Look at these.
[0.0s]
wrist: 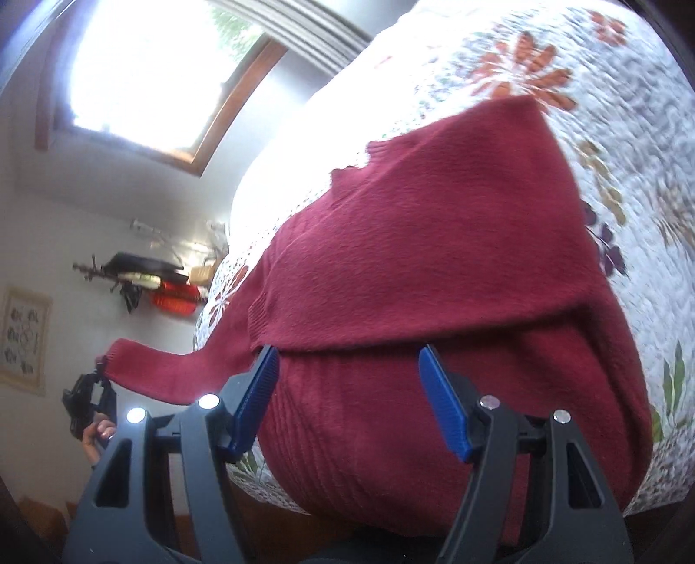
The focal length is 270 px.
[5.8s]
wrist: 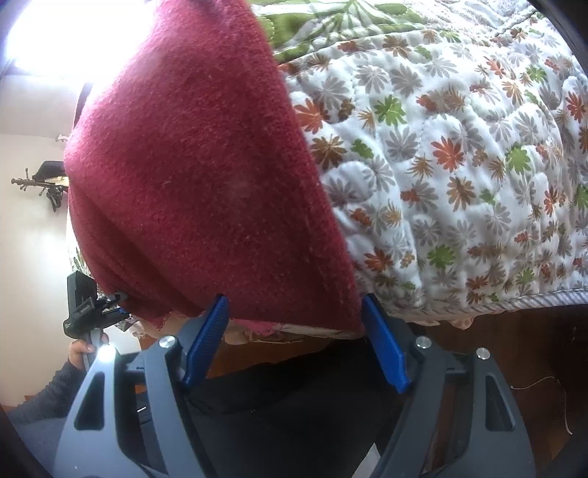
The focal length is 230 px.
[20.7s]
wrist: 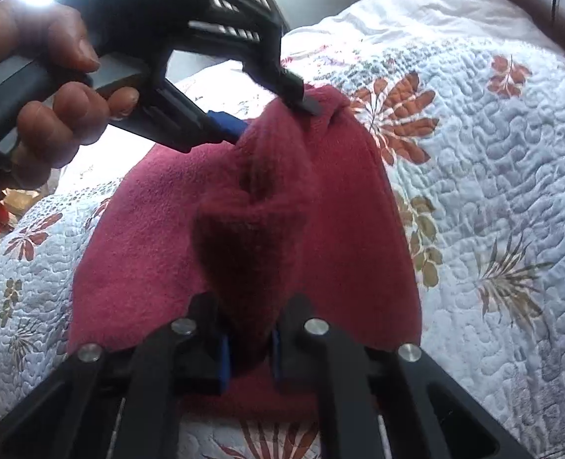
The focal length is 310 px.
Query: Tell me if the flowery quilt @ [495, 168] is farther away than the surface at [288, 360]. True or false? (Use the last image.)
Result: true
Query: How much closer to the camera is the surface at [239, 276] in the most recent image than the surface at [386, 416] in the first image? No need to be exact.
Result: 0.10 metres
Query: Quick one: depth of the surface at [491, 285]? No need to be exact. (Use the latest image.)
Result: 0.21 metres
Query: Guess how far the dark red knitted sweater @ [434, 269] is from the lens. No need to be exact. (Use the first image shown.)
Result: 0.18 metres
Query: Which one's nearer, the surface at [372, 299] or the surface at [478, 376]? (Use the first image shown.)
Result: the surface at [478, 376]
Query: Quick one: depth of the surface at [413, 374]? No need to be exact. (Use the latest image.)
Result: 0.06 metres
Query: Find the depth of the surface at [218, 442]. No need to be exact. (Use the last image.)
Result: 0.15 metres
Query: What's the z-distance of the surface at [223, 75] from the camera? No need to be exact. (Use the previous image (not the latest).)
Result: 0.07 metres
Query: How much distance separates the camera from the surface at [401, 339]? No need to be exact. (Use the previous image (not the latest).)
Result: 0.08 metres
